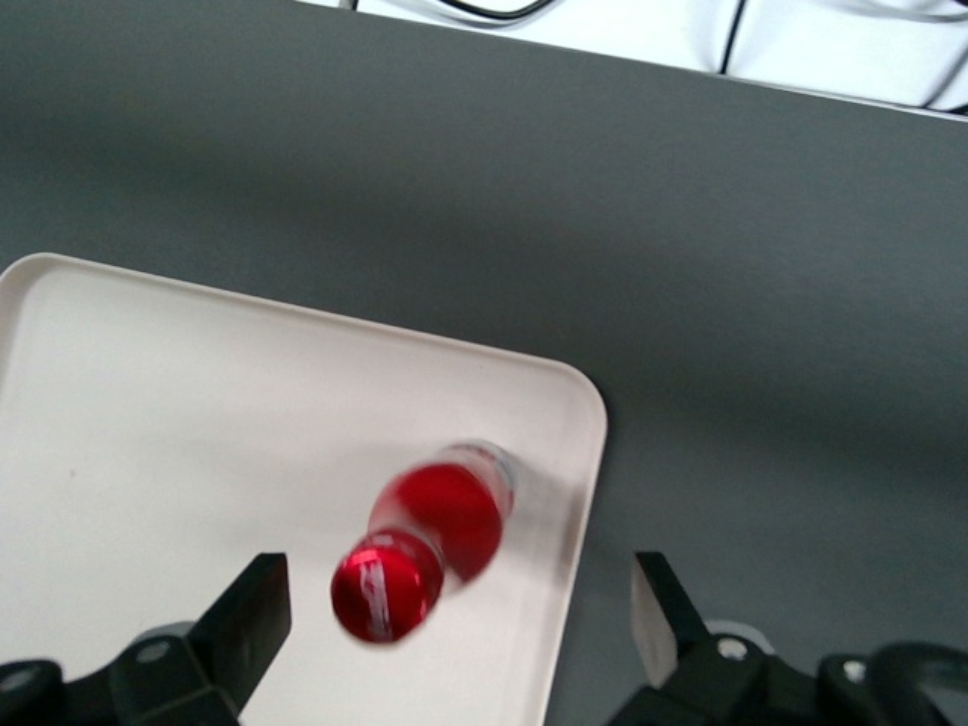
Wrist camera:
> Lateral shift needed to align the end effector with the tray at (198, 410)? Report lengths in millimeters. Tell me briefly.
To be in line with the tray at (198, 410), the fingertips should slide 167 mm left.
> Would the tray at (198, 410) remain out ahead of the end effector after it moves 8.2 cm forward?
Yes
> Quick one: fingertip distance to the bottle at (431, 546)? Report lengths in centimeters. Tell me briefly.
The distance separating the bottle at (431, 546) from the fingertips is 2.0 cm.
